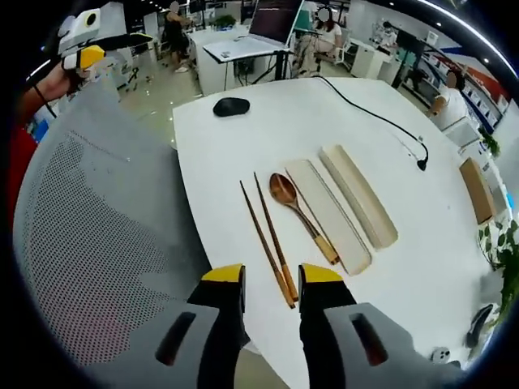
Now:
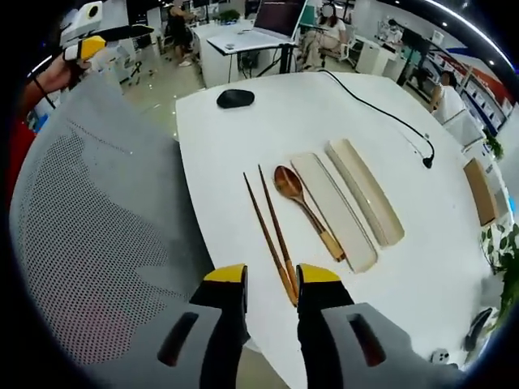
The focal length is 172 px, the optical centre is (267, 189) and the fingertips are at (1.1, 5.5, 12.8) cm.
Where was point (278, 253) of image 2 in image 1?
[274, 257]
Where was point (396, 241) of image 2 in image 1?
[390, 243]
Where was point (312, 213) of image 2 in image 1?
[306, 218]
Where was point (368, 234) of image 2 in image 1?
[362, 237]
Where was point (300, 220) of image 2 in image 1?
[295, 225]
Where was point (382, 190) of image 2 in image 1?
[375, 194]
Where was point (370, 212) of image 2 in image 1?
[363, 216]
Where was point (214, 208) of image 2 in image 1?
[212, 215]
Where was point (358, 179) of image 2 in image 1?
[351, 184]
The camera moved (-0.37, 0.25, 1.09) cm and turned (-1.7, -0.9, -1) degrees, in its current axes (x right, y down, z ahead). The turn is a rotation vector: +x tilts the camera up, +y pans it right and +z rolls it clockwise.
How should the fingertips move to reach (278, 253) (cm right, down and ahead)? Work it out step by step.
Match in image 1: (274, 257)
Lens distortion: small
With the camera's turn undone = (274, 257) rotated by (1.7, 0.9, 1) degrees = (275, 251)
Disparity in x = 275 - 278 = -3 px, too small to triangulate
Estimated depth ≈ 24.0 cm
Right of the camera ≈ 1.5 cm
Down from the camera ≈ 9.4 cm
Offset = (right, down, depth) - fingertips = (1.5, 9.4, 24.0) - (1.1, 5.5, 12.8) = (0.4, 3.9, 11.2) cm
Would closing now pinch that exact spot? no
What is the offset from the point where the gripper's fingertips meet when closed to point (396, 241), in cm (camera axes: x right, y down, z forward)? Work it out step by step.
Match in image 1: (390, 243)
Lens distortion: too large to triangulate
Estimated depth ≈ 23.2 cm
Right of the camera ≈ 23.0 cm
Down from the camera ≈ 9.4 cm
Offset = (right, down, depth) - fingertips = (23.0, 9.4, 23.2) - (1.1, 5.5, 12.8) = (21.9, 3.9, 10.4) cm
Would closing now pinch that exact spot? no
